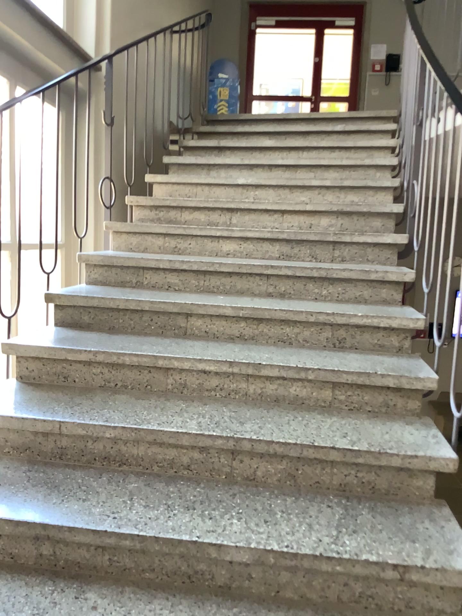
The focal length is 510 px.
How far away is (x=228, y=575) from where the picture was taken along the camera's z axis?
133cm

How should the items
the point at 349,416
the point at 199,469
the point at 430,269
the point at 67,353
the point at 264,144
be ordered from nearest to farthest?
1. the point at 199,469
2. the point at 349,416
3. the point at 67,353
4. the point at 430,269
5. the point at 264,144

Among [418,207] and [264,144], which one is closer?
[418,207]

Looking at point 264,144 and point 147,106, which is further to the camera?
point 264,144

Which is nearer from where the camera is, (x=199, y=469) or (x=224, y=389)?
(x=199, y=469)

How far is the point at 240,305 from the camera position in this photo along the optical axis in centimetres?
220

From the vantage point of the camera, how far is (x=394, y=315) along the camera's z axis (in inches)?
82.0

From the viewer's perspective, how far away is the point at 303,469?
1575 mm

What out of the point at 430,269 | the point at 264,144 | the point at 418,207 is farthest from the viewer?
the point at 264,144

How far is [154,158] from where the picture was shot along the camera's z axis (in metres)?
3.85

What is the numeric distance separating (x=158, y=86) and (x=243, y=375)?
2.57m

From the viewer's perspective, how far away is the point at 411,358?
194 cm

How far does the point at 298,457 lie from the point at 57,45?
245 cm

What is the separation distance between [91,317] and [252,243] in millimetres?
946

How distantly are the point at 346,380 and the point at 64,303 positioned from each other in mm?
1260

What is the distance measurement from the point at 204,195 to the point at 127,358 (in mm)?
1595

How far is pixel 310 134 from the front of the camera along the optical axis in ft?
12.8

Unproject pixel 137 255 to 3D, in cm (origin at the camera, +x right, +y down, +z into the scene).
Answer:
(-46, -23, 252)

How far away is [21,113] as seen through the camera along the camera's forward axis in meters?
2.60

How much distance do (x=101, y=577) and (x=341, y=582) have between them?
0.63 meters

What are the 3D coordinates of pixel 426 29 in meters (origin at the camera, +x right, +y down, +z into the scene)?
(1.48, -2.06, 3.87)

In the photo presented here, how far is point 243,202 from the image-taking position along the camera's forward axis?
3105 mm

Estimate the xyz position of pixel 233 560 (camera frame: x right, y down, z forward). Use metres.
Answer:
(0.01, 0.67, 1.32)
